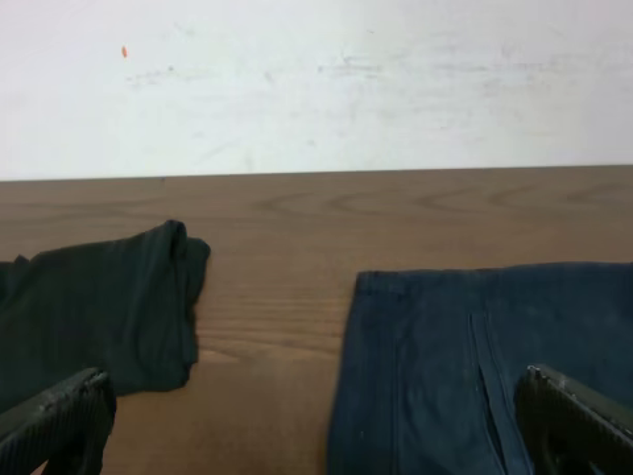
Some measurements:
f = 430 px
Q: If I push the cloth located at (625,323) from its left side, will it move toward the centre or away from the centre of the photo?
A: Away from the centre.
Q: Suppose a camera move to centre the cloth located at (625,323) is too small. Which side of centre will the cloth located at (625,323) still be on, left or right?
A: Right.
